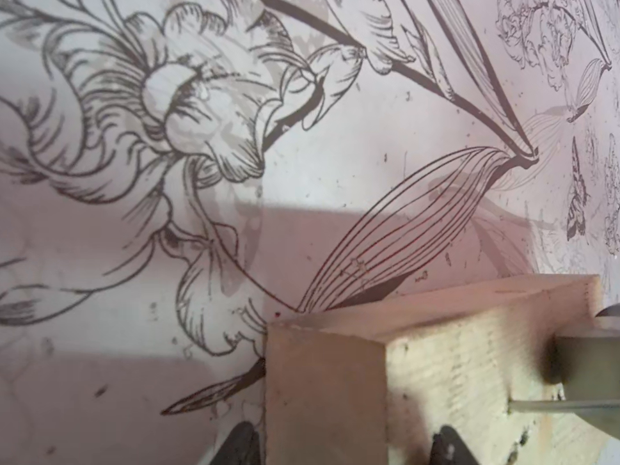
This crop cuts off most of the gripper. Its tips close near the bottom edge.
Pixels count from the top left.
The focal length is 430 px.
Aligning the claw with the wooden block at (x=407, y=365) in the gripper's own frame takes 12 millimetres right and 21 millimetres up.
